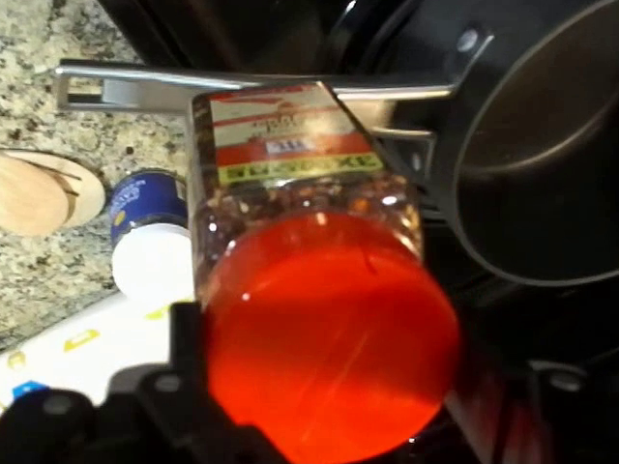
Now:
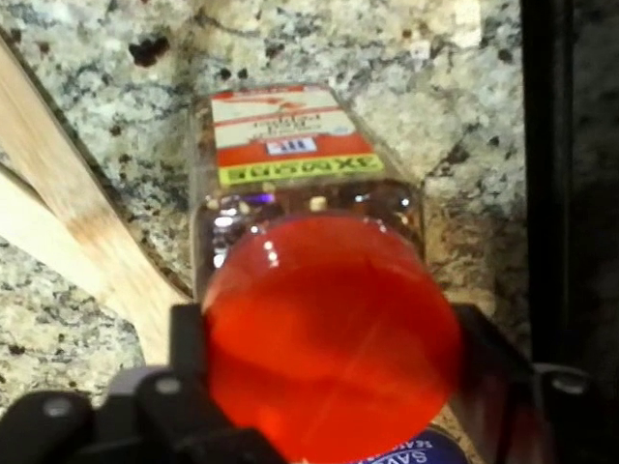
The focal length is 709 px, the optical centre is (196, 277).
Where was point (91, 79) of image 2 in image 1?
out of view
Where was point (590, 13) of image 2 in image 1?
out of view
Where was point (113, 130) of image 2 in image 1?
out of view
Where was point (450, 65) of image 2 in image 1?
out of view
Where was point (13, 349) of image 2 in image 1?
out of view
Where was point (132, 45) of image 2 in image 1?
out of view
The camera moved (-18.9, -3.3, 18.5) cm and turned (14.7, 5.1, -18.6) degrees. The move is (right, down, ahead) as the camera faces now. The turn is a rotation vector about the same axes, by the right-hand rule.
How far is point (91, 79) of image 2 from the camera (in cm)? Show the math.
Match in image 1: out of view, so can't triangulate
Depth by eye ≈ 26.7 cm
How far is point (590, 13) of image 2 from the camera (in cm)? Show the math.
Match in image 1: out of view, so can't triangulate
Depth by eye ≈ 22.5 cm
